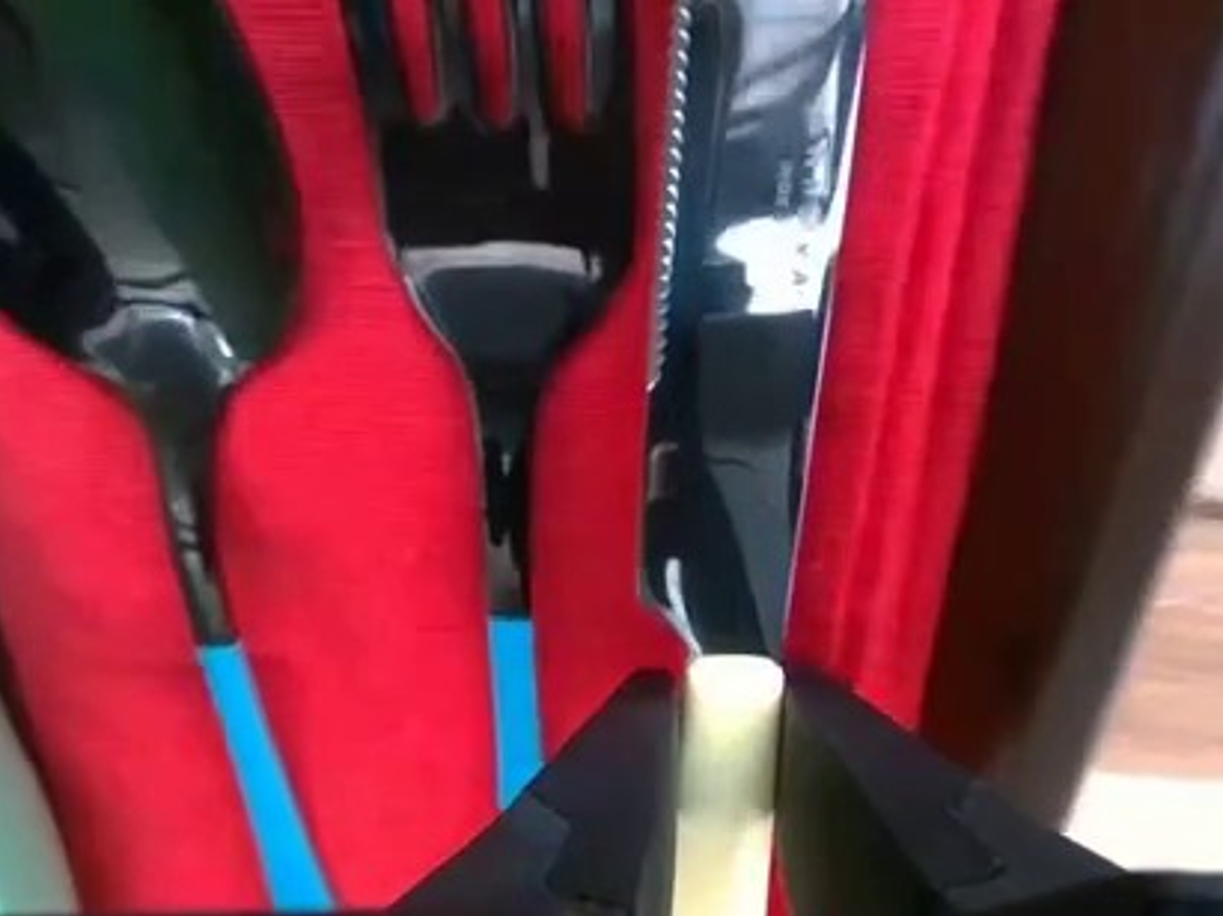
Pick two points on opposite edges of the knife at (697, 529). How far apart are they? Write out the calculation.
True size ~ 1.5 cm
Opposite edges: (644, 525), (796, 537)
Size in the image = sqrt((796 - 644)**2 + (537 - 525)**2) = 152 px
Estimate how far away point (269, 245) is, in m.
0.093
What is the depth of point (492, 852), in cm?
6.4
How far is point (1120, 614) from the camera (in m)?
0.096
